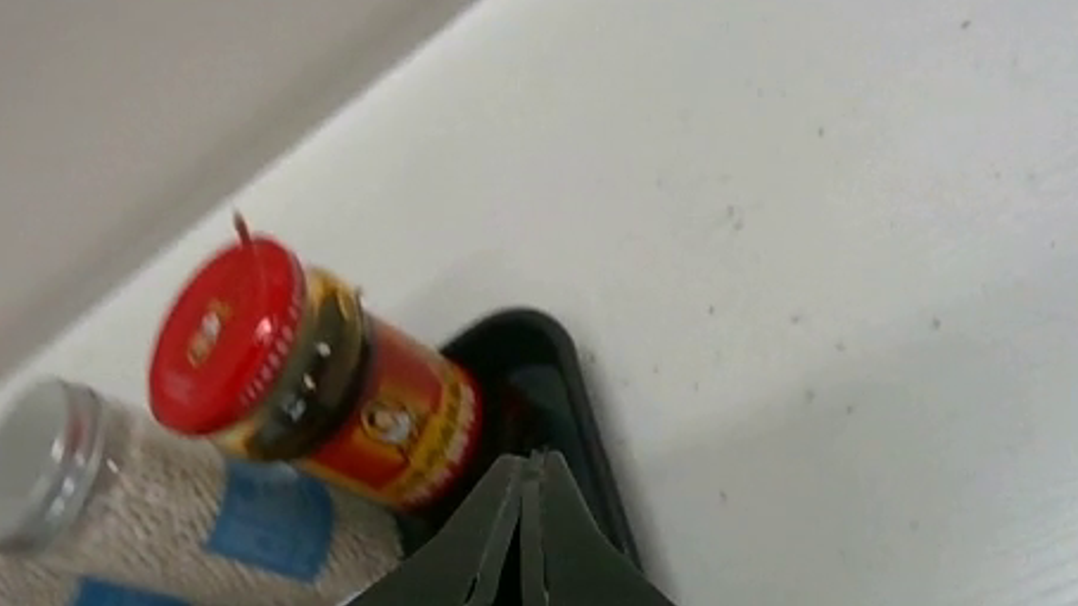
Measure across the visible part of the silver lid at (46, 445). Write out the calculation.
True size ≈ 5.4 cm
Edge pixels: (6, 550), (71, 384)
Apparent size = √((71 - 6)² + (550 - 384)²) = 178 px
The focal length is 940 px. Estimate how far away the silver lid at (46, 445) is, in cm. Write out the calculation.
Distance from the camera = focal length × true size / apparent size = 940 × 5.4 / 178 = 28.5 cm
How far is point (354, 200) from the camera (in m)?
0.53
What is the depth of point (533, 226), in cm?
42.8
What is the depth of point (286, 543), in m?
0.34
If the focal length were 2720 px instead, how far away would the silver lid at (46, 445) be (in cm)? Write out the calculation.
Distance from the camera = focal length × true size / apparent size = 2720 × 5.4 / 178 = 82.5 cm
